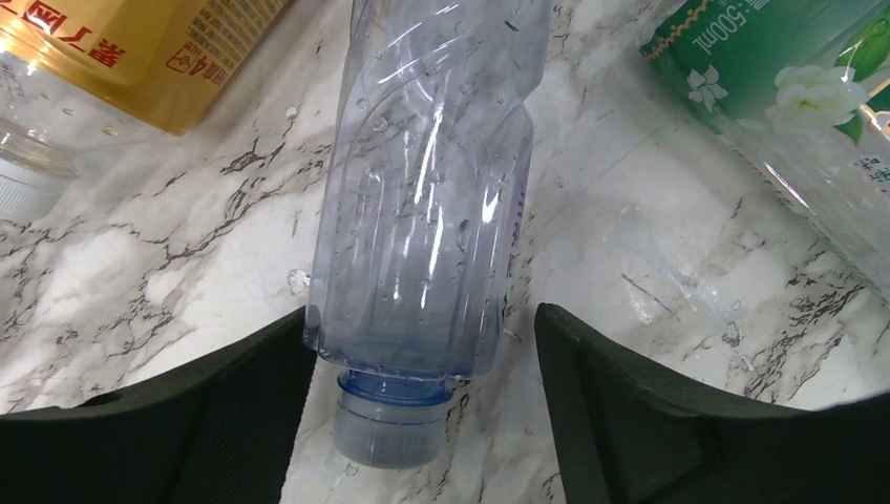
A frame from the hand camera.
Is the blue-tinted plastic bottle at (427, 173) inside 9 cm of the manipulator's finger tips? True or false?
true
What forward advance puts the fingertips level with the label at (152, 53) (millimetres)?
33 mm
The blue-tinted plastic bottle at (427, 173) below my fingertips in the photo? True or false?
false
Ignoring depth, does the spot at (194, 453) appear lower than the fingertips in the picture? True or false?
true
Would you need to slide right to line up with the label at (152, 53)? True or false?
false
